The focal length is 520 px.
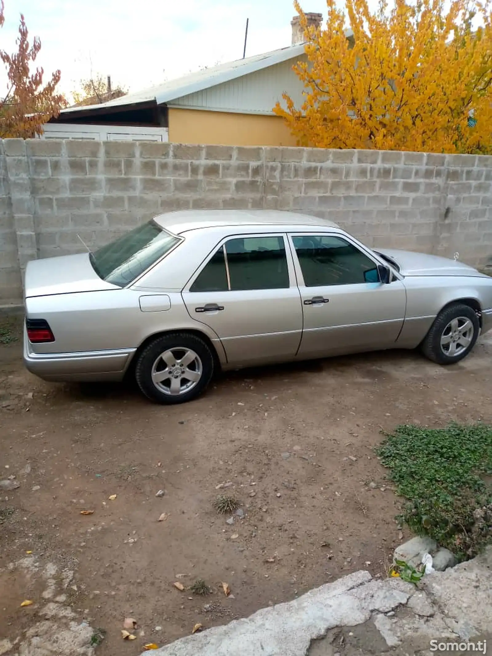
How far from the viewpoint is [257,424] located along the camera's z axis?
4316 millimetres

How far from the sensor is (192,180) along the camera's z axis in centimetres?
673

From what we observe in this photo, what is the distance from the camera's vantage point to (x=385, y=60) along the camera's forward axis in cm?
927

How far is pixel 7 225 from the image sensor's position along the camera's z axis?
242 inches

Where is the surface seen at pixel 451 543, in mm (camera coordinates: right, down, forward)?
(1167, 1227, 2943)

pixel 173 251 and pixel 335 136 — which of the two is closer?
pixel 173 251

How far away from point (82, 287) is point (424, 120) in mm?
7888

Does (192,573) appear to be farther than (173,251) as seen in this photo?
No

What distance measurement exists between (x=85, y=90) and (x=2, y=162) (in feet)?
95.6

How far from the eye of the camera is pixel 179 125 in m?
10.4

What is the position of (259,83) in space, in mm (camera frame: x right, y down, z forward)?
(271, -5078, 10742)

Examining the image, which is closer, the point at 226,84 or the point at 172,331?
the point at 172,331

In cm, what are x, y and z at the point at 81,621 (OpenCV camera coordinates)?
(-78, 140, 247)

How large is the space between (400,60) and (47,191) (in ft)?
22.1

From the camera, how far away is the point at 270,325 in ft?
15.3

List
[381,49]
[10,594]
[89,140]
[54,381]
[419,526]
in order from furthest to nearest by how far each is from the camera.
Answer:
[381,49] > [89,140] > [54,381] > [419,526] > [10,594]

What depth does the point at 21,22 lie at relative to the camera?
7.57 m

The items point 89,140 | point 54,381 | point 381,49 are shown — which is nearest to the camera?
point 54,381

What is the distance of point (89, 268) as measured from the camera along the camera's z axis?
4.72m

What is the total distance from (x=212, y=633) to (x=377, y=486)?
1.62 metres

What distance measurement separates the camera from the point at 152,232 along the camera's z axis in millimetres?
4883

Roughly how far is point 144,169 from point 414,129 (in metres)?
5.58

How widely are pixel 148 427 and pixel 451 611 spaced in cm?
252
